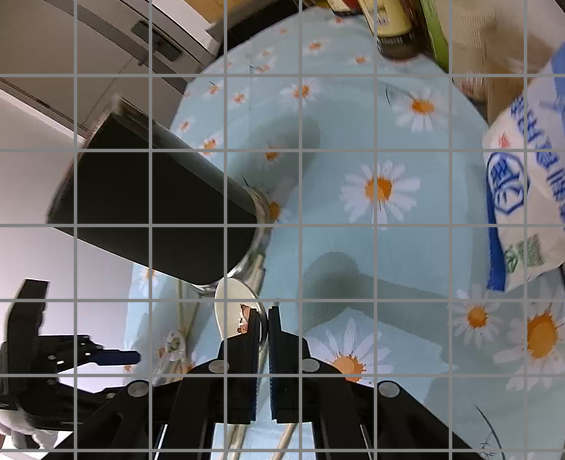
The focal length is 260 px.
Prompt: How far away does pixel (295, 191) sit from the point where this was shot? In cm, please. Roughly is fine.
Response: 23

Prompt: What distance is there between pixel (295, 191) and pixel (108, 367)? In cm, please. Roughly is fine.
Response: 143

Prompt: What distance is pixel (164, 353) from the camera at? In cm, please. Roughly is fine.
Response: 24

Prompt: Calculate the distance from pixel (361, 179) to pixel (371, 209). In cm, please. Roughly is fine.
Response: 3

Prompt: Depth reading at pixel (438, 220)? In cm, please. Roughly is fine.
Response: 15

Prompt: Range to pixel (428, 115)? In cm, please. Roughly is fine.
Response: 19

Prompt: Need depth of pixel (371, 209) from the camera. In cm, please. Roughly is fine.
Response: 18

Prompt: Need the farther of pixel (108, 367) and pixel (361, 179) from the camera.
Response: pixel (108, 367)

